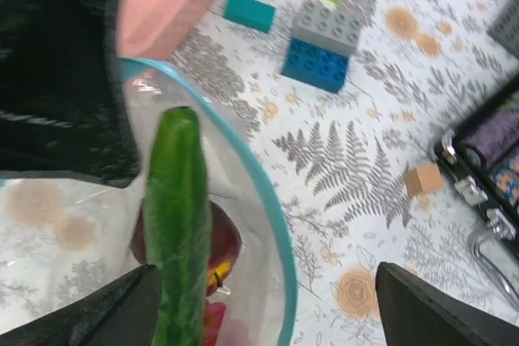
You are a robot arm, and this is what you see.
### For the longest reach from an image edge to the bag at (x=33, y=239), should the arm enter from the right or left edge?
right

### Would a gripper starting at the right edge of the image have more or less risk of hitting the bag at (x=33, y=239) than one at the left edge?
less

